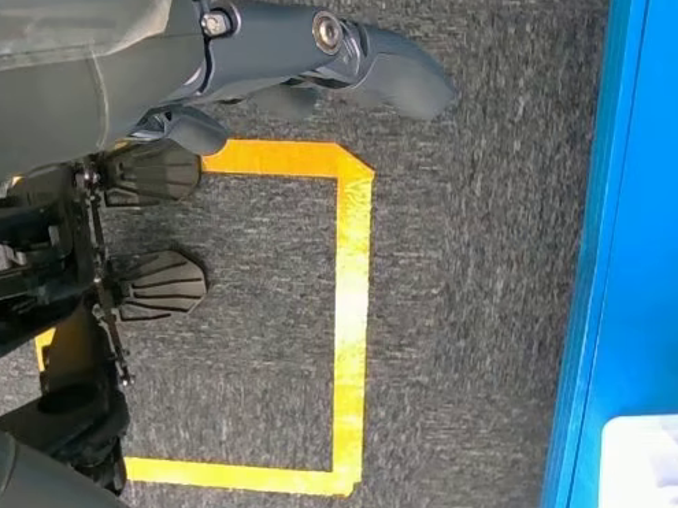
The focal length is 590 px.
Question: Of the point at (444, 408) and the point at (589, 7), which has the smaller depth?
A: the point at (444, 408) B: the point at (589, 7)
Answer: B

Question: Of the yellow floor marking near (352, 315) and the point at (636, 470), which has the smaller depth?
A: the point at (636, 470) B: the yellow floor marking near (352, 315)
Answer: A

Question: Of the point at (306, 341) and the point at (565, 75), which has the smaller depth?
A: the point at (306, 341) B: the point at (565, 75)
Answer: B

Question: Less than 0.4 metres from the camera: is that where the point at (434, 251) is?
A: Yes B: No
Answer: B

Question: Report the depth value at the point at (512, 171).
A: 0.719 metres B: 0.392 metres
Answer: A

